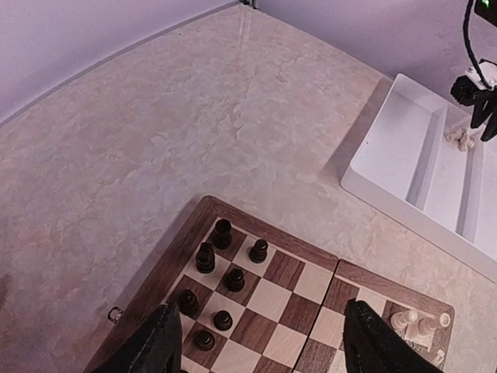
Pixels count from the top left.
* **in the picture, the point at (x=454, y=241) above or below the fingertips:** Above.
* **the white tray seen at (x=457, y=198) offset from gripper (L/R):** Right 280mm.
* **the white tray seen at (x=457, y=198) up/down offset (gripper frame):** Down 120mm.
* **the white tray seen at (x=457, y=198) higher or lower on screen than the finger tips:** Higher.
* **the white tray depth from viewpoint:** 374mm.
